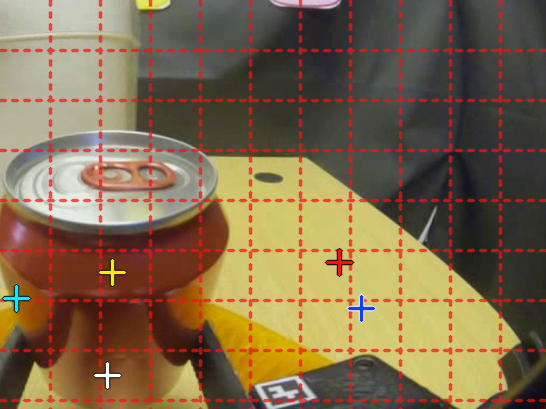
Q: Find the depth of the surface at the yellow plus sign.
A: 6.8 cm
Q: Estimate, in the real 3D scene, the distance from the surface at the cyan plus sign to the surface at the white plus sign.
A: 4.3 cm
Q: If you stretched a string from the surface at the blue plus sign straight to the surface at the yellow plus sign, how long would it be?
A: 31.9 cm
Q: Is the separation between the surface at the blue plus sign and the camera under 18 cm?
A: no
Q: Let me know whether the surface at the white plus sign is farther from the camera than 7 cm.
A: yes
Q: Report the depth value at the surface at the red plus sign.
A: 41.7 cm
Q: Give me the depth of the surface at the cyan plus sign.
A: 7.1 cm
